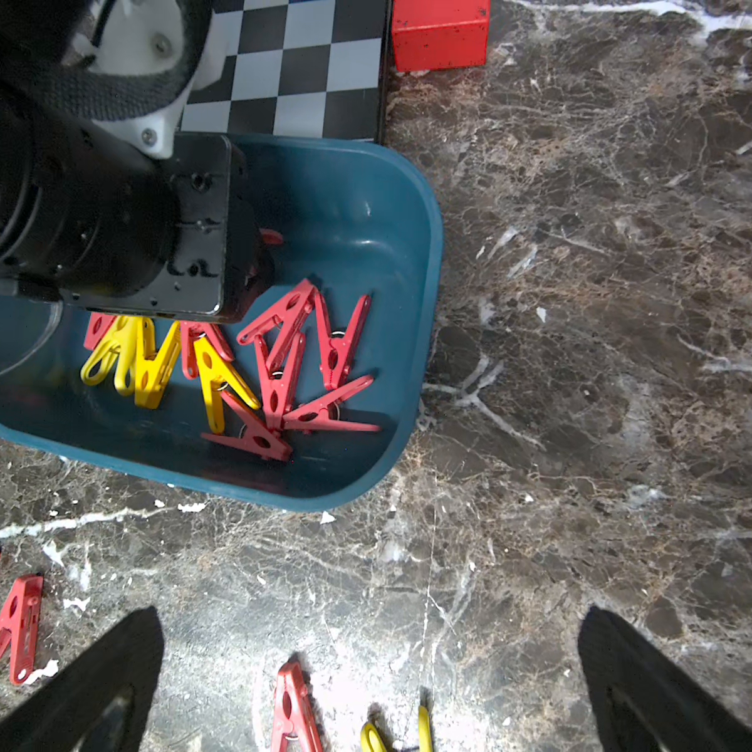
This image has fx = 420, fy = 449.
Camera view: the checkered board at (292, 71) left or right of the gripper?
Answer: left
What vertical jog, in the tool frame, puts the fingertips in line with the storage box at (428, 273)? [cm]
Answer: 4.6 up
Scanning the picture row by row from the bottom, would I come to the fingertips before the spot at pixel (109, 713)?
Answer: No
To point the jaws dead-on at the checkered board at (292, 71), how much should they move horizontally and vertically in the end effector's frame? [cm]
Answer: 4.9 left / 13.5 up
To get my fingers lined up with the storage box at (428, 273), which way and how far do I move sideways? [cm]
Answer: 2.6 right
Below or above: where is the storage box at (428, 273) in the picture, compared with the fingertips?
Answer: Above
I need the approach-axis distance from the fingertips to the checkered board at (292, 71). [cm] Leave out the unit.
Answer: 25.6
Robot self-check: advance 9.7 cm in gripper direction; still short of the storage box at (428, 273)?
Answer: Yes
